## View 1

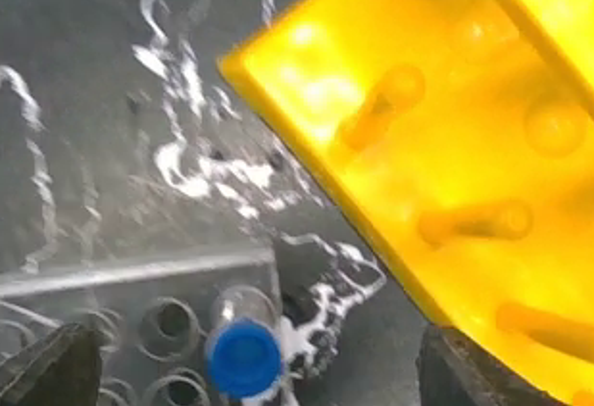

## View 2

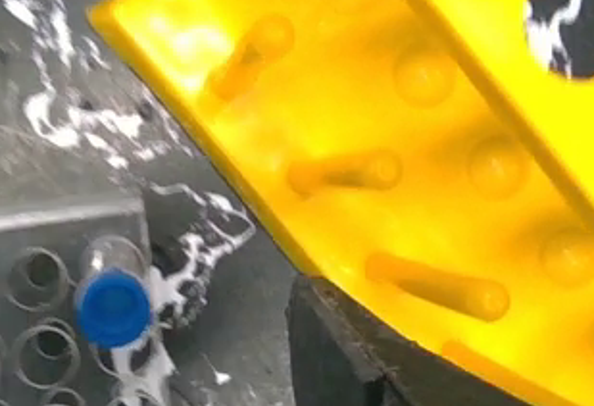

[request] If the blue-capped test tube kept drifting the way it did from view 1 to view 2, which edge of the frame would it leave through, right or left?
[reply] left
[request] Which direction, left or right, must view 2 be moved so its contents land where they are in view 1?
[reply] right
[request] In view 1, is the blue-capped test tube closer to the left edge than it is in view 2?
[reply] no
